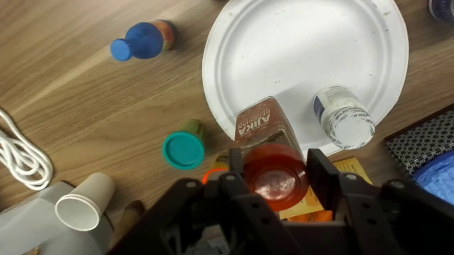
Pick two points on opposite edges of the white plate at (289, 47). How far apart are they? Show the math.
Actual size ~ 22.0 cm
Opposite edges: (202, 77), (404, 77)
Apparent size = 404 - 202 = 202 px
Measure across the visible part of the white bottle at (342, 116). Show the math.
Actual size ~ 4.2 cm
Opposite edges: (323, 129), (362, 104)
Apparent size = sqrt((362 - 323)**2 + (129 - 104)**2) = 46 px
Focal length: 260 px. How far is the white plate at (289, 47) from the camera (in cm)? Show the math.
Distance = focal length * actual size / apparent size = 260 * 22.0 / 202 = 28.3 cm
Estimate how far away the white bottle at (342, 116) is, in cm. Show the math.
Distance = focal length * actual size / apparent size = 260 * 4.2 / 46 = 23.7 cm
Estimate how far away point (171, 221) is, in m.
0.094
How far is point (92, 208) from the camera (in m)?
0.349
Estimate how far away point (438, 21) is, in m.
0.269
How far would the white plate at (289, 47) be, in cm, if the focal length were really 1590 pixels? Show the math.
Distance = focal length * actual size / apparent size = 1590 * 22.0 / 202 = 173.2 cm
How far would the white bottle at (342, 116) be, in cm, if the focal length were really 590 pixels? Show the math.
Distance = focal length * actual size / apparent size = 590 * 4.2 / 46 = 53.9 cm
